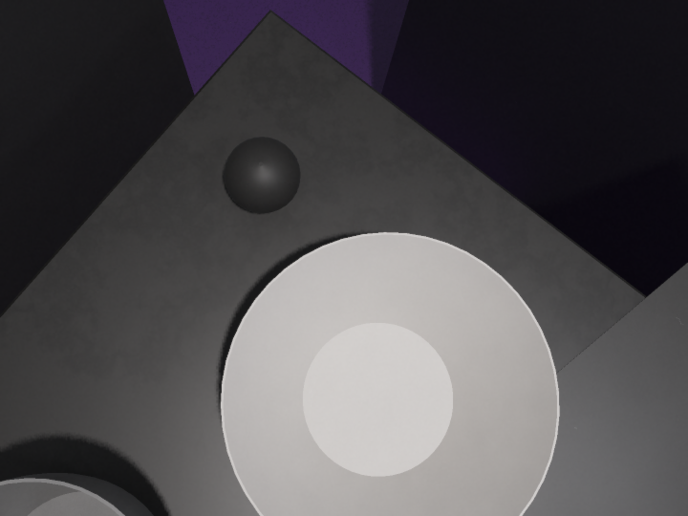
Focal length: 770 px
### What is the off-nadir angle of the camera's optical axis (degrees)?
11°

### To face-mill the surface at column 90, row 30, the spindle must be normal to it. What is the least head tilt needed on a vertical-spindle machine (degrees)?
90°

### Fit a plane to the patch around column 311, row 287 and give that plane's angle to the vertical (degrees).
32°

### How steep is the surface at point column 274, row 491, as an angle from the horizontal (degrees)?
59°

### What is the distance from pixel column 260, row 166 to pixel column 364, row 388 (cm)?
13.6 cm

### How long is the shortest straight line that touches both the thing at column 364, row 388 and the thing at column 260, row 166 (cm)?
5.1 cm

